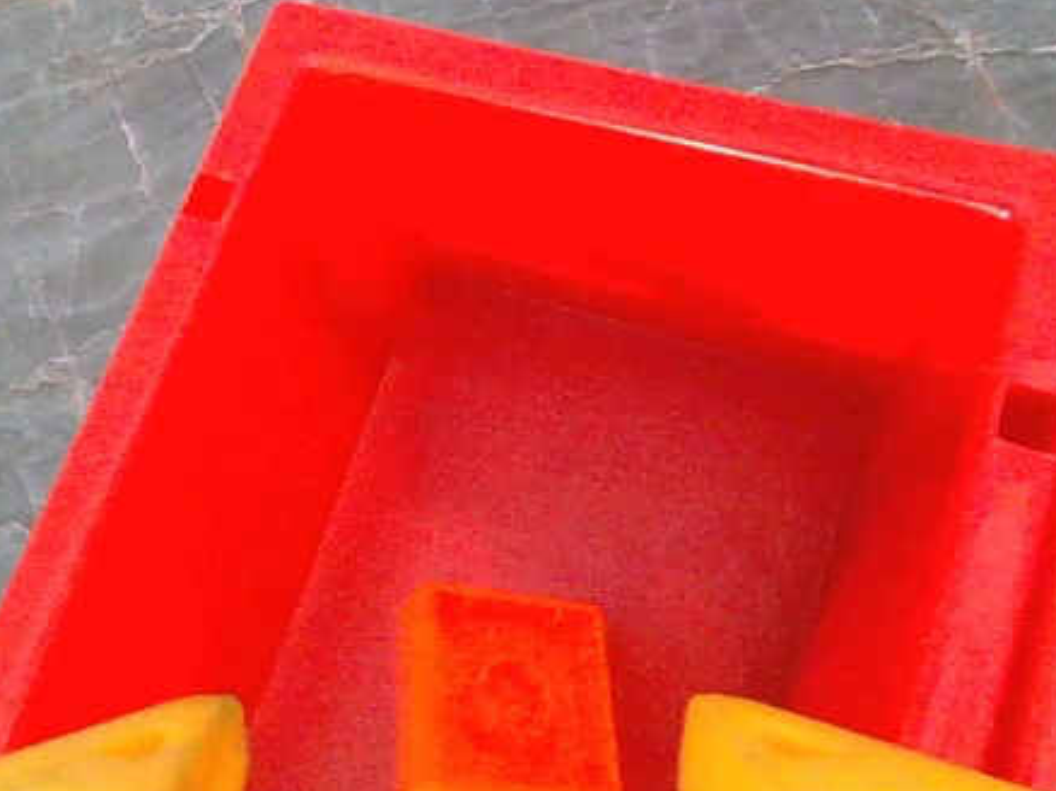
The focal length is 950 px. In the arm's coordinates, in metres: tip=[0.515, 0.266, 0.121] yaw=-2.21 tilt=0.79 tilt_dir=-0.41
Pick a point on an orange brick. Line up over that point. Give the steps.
Orange brick: pixel (507, 702)
Where the gripper would land: (543, 726)
Gap right in the picture ≈ -0.005 m
Gap up in the picture ≈ 0.004 m
Picture right, in the arm's axes = (cos(yaw), sin(yaw)) = (cos(-2.21), sin(-2.21)) = (-0.597, -0.803)
Picture up, in the arm's axes = (-sin(yaw), cos(yaw)) = (0.803, -0.597)
Move = gap right * picture right + gap up * picture up = -0.005 * (-0.597, -0.803) + 0.004 * (0.803, -0.597) = (0.006, 0.002) m
Target = tip + move = (0.515, 0.266) + (0.006, 0.002) = (0.521, 0.268) m
Distance to move = sqrt(0.006^2 + 0.002^2) = 0.006 m
Lined up already (within 0.02 m)? 0.006 < 0.02, so yes
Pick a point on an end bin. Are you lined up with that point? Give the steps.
End bin: pixel (647, 239)
Where the gripper would land: (543, 726)
Gap right in the picture ≈ 0.020 m
Gap up in the picture ≈ 0.076 m
Picture right, in the arm's axes = (cos(yaw), sin(yaw)) = (cos(-2.21), sin(-2.21)) = (-0.597, -0.803)
Picture up, in the arm's axes = (-sin(yaw), cos(yaw)) = (0.803, -0.597)
Move = gap right * picture right + gap up * picture up = 0.020 * (-0.597, -0.803) + 0.076 * (0.803, -0.597) = (0.049, -0.061) m
Target = tip + move = (0.515, 0.266) + (0.049, -0.061) = (0.564, 0.205) m
Distance to move = sqrt(0.049^2 + (-0.061)^2) = 0.078 m
Lined up (within 0.02 m)? 0.078 >= 0.02, so no
